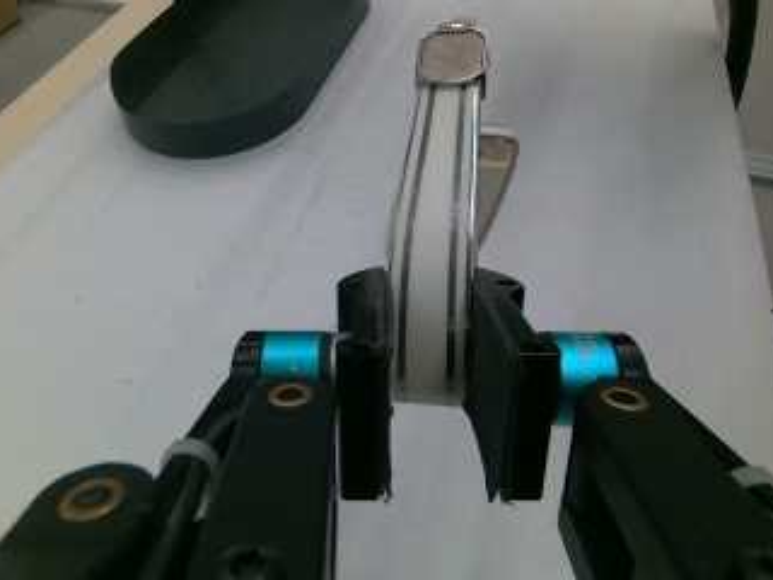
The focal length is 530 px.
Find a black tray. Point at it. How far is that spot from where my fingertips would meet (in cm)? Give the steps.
Where the fingertips would meet: pixel (419, 324), depth: about 11.4 cm
Black tray: pixel (223, 68), depth: about 43.5 cm
Forward = object depth - fingertip depth = 43.5 - 11.4 = 32.1 cm
Right of the fingertips: about -13.6 cm
Down from the fingertips: about -19.2 cm
Total distance = sqrt(forward^2 + right^2 + down^2) = sqrt(32.1^2 + (-13.6)^2 + (-19.2)^2) = 39.8 cm
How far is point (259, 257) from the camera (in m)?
0.310
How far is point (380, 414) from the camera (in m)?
0.077
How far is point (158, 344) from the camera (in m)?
0.279
